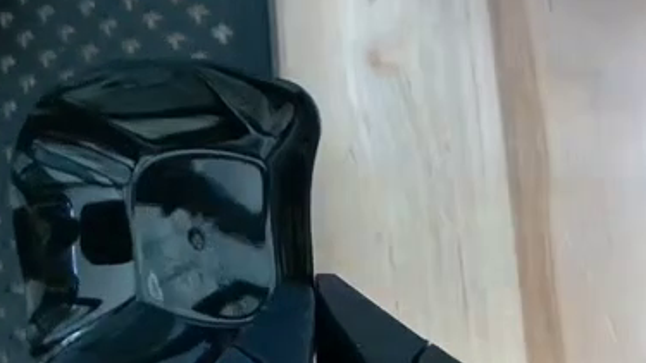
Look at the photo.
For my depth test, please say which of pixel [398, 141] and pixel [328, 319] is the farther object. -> Pixel [398, 141] sits farther back.
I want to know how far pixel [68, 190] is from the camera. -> Pixel [68, 190] sits about 13.5 centimeters away.
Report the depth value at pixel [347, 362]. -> Estimated at 8.0 centimeters.
